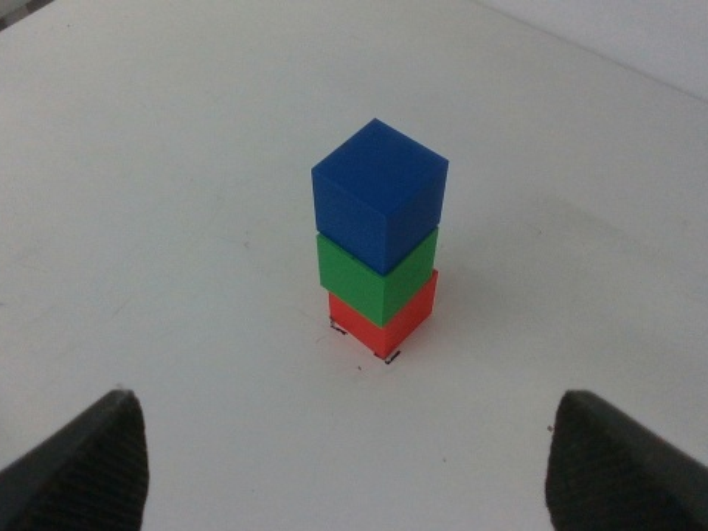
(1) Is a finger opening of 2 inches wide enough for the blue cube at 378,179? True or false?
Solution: False
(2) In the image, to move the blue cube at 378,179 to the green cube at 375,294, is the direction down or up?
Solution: down
